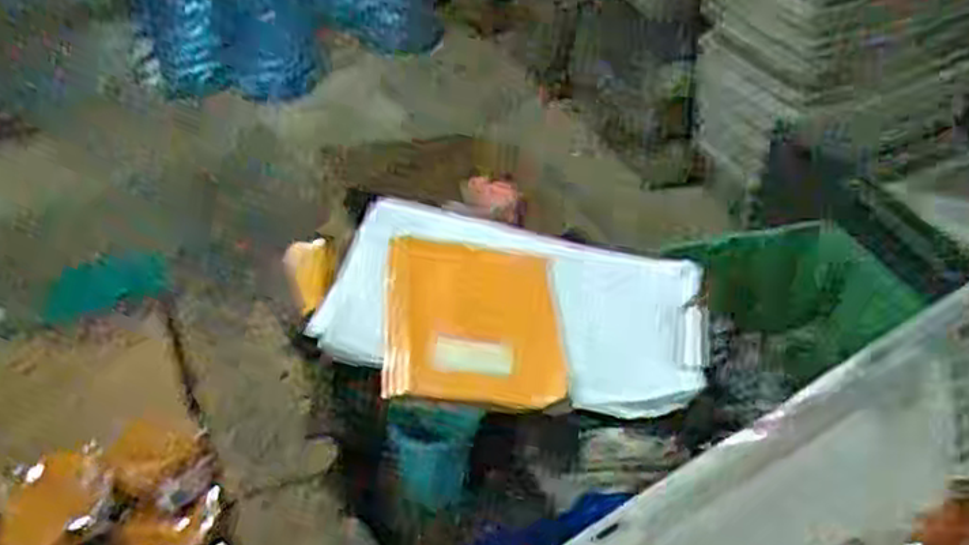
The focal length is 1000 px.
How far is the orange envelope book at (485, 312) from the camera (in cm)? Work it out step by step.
Edges: (384, 322), (560, 323)
Real span ≈ 15.7 cm
Span in pixels = √((560 − 384)² + (323 − 322)²) = 176 px
Distance from the camera = focal length × real span ÷ span in pixels = 1000 × 15.7 ÷ 176 = 89.2 cm
